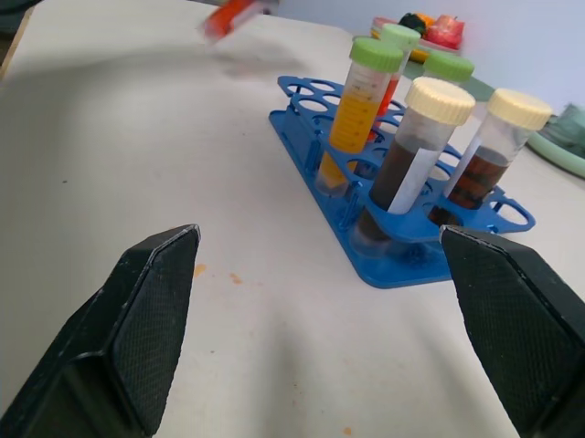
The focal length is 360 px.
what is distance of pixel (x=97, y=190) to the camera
The distance between the lens and pixel (x=97, y=190) is 24.5 centimeters.

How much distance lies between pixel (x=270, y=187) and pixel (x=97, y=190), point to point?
A string stretched from pixel (x=270, y=187) to pixel (x=97, y=190) would measure 12.5 centimeters.

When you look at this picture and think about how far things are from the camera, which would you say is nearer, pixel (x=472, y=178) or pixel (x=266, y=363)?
Of pixel (x=472, y=178) and pixel (x=266, y=363), the shallower in depth is pixel (x=266, y=363).

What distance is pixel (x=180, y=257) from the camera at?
The camera's distance to pixel (x=180, y=257) comes out to 8.6 centimeters.

